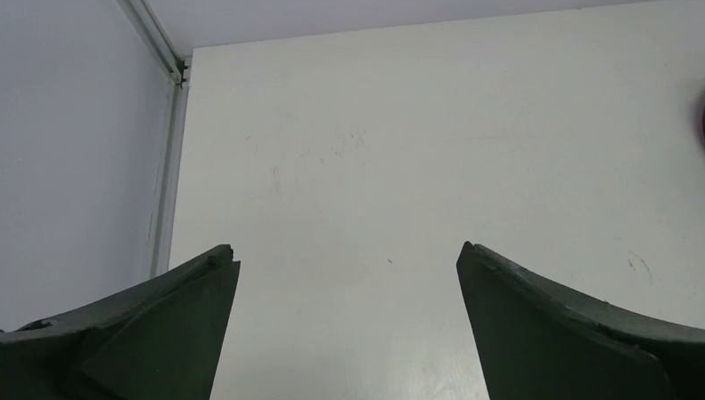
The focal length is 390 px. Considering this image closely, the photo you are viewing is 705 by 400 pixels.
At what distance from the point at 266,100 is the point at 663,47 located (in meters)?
0.66

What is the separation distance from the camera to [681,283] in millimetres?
457

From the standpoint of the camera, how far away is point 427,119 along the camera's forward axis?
1.937 ft

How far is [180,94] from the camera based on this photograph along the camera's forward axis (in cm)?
67.5

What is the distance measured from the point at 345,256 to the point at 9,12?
443mm

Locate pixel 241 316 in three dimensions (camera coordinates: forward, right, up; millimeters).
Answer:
(477, -137, -145)

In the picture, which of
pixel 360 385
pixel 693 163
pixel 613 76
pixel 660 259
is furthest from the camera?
pixel 613 76

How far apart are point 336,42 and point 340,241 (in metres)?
0.37

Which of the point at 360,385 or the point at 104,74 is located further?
the point at 104,74

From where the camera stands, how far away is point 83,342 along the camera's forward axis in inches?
2.51

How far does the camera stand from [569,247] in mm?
486

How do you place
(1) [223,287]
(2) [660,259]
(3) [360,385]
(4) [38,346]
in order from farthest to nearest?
1. (2) [660,259]
2. (3) [360,385]
3. (1) [223,287]
4. (4) [38,346]

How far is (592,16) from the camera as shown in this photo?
0.67 m

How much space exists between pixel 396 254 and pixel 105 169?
402 mm

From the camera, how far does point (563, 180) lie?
530mm

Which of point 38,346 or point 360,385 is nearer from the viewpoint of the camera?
point 38,346

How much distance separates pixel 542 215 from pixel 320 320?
321 mm

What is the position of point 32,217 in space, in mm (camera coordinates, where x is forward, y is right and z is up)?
(393, -328, -18)

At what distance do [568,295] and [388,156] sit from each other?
0.48 meters

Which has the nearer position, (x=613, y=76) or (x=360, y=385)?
(x=360, y=385)

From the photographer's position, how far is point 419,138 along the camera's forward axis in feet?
1.89

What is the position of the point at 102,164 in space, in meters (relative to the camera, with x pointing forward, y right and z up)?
(0.508, -0.330, 0.047)

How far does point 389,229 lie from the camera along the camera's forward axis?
515 mm
